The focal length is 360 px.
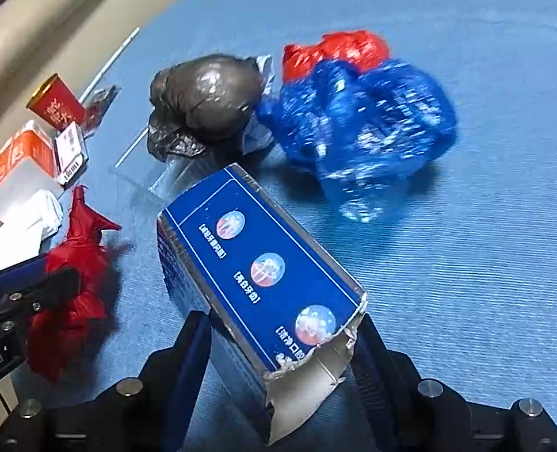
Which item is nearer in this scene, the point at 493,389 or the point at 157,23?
the point at 493,389

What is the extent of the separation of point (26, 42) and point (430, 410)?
27.13 inches

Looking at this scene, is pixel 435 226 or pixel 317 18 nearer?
pixel 435 226

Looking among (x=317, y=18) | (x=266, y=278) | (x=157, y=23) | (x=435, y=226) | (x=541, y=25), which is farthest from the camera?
(x=157, y=23)

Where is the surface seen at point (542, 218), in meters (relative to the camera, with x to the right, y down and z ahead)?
(0.135, -0.004, 0.144)

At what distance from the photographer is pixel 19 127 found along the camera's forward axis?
1.589 feet

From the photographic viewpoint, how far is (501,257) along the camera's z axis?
14.5cm

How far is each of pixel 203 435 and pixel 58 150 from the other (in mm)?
400

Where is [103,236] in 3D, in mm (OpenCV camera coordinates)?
(-151, 9, 280)

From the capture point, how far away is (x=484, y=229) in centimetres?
15.6

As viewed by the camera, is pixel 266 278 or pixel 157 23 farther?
pixel 157 23

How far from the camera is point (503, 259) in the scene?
0.145 metres

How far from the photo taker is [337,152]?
0.133 metres

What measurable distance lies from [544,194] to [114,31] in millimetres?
750

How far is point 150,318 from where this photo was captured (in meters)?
0.214

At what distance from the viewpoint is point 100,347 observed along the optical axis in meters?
0.219

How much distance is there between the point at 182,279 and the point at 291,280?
48 mm

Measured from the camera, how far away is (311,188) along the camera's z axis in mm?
214

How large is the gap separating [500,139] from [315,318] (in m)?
0.163

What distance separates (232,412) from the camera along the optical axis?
0.529ft

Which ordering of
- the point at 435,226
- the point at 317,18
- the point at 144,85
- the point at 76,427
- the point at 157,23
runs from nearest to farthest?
the point at 76,427, the point at 435,226, the point at 317,18, the point at 144,85, the point at 157,23

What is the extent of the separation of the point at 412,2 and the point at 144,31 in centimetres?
52.6

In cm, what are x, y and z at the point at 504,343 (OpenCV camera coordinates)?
(10.0, 5.2, 12.6)
